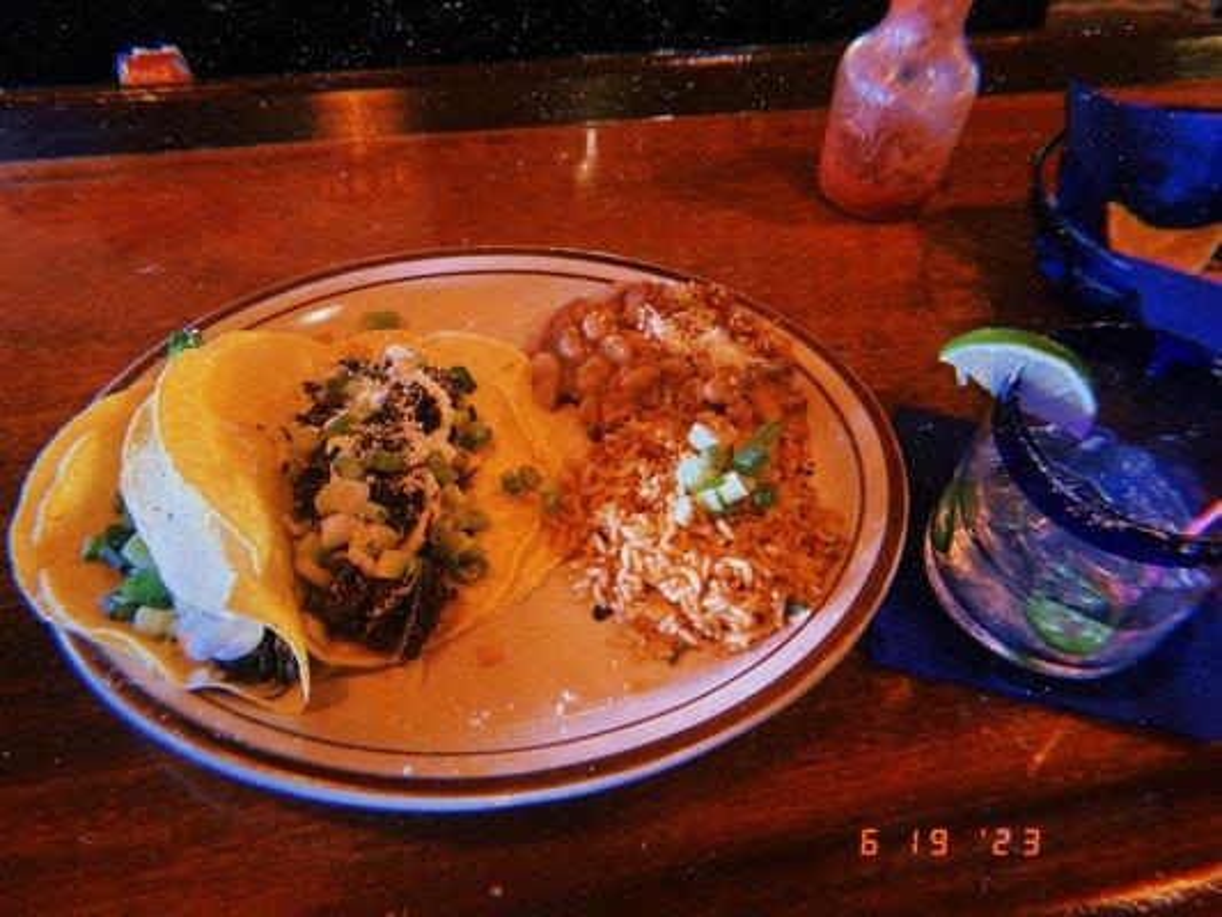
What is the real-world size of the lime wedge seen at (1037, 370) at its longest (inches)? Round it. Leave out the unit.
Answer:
2
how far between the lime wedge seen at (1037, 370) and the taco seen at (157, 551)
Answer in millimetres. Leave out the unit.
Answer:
281
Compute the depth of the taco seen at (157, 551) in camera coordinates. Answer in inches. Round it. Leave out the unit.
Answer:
14
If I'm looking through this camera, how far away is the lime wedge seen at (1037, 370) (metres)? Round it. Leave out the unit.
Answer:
0.35
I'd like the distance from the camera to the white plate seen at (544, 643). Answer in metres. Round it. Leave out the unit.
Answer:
0.38
